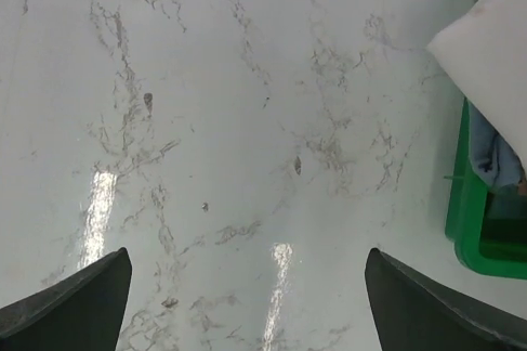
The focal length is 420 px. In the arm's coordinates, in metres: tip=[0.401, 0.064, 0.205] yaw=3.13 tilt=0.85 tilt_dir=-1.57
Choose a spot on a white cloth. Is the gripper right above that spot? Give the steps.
White cloth: pixel (521, 55)
Spot straight below the gripper: (250, 223)
Offset right in the image: about 0.157 m
Offset up in the image: about 0.102 m
Image right, in the arm's axes = (cos(yaw), sin(yaw)) = (cos(3.13), sin(3.13)) = (-1.000, 0.012)
Image up, in the arm's axes = (-sin(yaw), cos(yaw)) = (-0.012, -1.000)
Move = offset right * image right + offset up * image up = 0.157 * (-1.000, 0.012) + 0.102 * (-0.012, -1.000) = (-0.158, -0.100) m
Target = tip + move = (0.401, 0.064) + (-0.158, -0.100) = (0.243, -0.036) m
Distance to move = sqrt((-0.158)^2 + (-0.100)^2) = 0.187 m
Lined up (within 0.02 m)? 0.187 >= 0.02, so no
